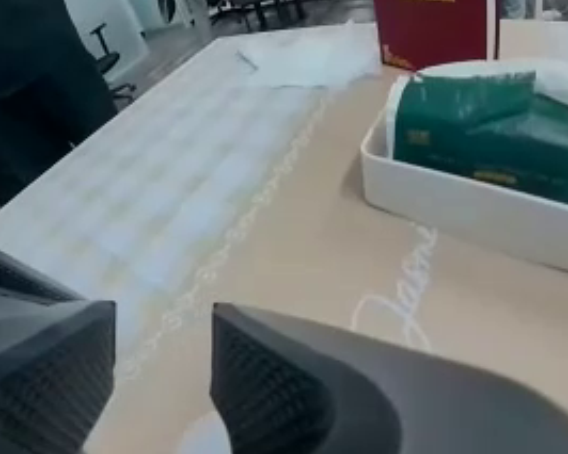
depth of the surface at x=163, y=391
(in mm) 231
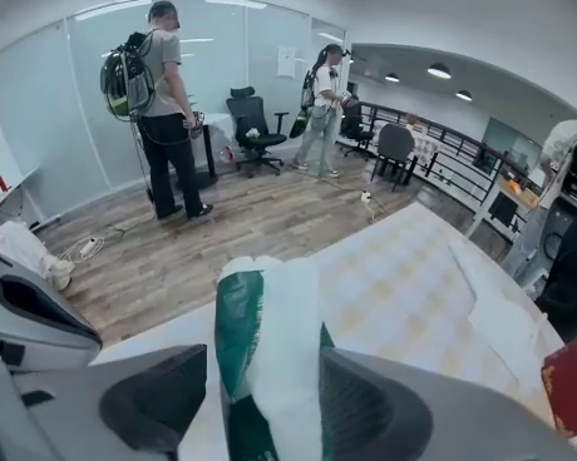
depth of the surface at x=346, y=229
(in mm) 1670
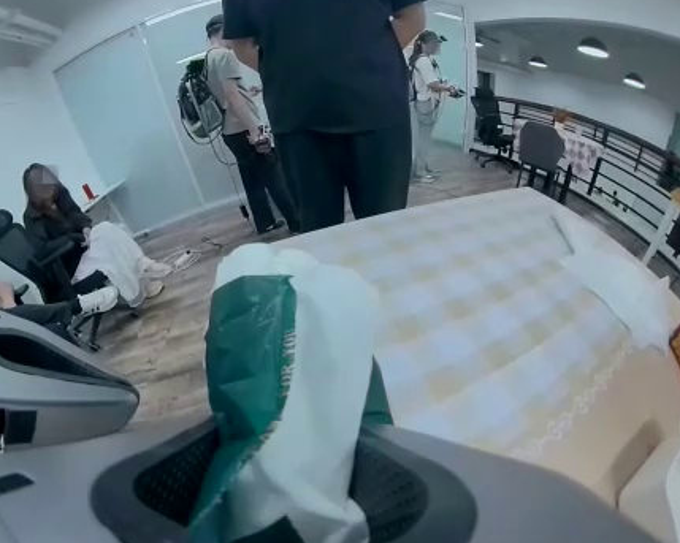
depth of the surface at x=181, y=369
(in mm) 1016
